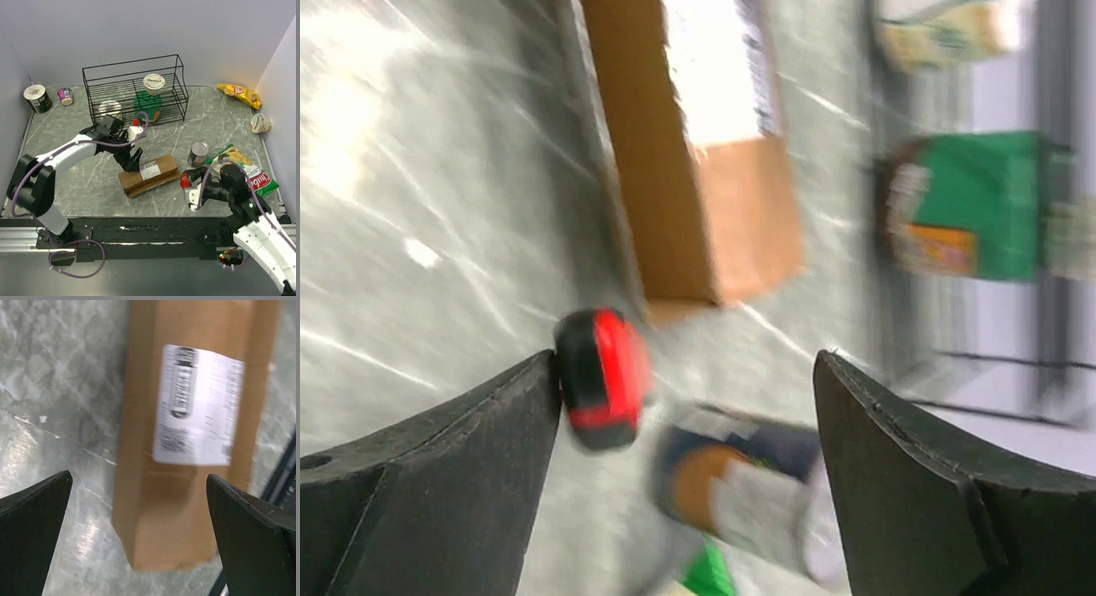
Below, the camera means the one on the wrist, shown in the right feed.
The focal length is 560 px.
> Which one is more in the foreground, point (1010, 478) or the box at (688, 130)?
point (1010, 478)
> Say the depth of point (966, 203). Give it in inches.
approx. 17.2 in
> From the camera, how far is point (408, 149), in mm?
approx. 224 mm
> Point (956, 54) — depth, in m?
approx. 0.465 m
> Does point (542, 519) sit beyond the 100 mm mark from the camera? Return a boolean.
true
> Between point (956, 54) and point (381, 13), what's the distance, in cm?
approx. 43.5 cm
